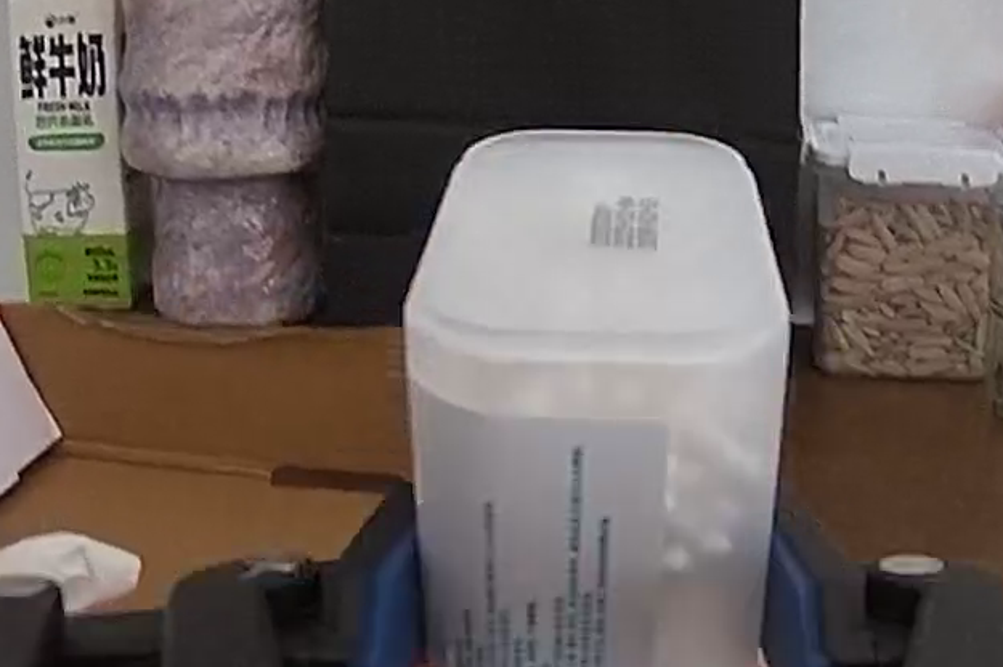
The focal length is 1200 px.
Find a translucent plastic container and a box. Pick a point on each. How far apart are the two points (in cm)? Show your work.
Translucent plastic container: pixel (594, 318), depth ≈ 10.4 cm
Box: pixel (77, 223), depth ≈ 69.9 cm
Gap across the image ≈ 32.2 cm
Depth gap = 69.9 - 10.4 = 59.5 cm
Total distance = sqrt(gap across the image^2 + depth gap^2) = sqrt(32.2^2 + 59.5^2) = 67.7 cm
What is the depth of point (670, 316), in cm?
10.4
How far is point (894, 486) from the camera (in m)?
0.497
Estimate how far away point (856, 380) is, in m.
0.620
